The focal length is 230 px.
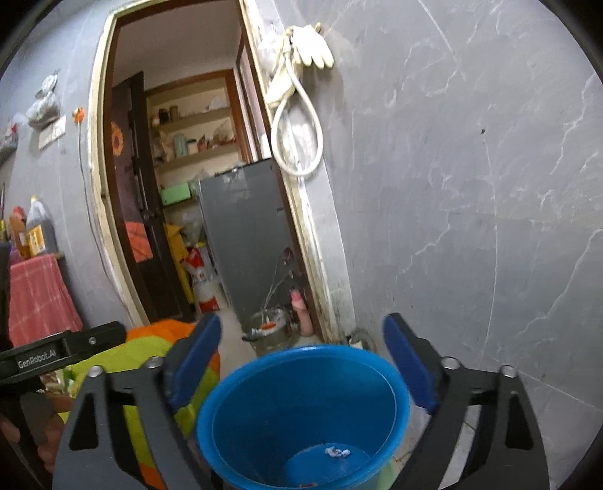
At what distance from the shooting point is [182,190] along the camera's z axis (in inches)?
65.65

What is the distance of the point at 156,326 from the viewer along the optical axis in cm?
34.3

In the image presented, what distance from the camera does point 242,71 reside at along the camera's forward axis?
1.535m

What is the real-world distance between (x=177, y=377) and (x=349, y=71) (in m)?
0.701

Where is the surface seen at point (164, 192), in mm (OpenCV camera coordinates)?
(-1091, -474, 1601)

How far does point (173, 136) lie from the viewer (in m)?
1.706

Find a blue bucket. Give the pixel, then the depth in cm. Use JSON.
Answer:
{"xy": [301, 411], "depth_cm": 36.9}

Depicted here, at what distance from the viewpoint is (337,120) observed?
0.632 metres

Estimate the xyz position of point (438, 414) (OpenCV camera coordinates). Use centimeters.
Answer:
(4.0, 4.7, 4.5)

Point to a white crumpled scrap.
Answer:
(337, 451)

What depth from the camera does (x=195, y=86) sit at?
1621mm

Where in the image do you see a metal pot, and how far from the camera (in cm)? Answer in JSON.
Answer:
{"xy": [270, 328], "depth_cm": 99.8}

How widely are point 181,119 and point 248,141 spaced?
687mm

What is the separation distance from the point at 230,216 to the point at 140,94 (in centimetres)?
136.2

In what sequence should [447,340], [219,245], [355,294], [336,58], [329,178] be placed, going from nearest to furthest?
[447,340] → [336,58] → [329,178] → [355,294] → [219,245]

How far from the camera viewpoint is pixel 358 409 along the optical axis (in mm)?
327

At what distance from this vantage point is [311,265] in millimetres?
879

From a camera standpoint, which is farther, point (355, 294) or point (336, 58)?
point (355, 294)

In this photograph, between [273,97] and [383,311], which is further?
[383,311]

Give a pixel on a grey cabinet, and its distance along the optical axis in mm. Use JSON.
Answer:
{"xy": [245, 234], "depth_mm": 1138}

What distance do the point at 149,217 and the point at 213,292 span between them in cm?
71.7
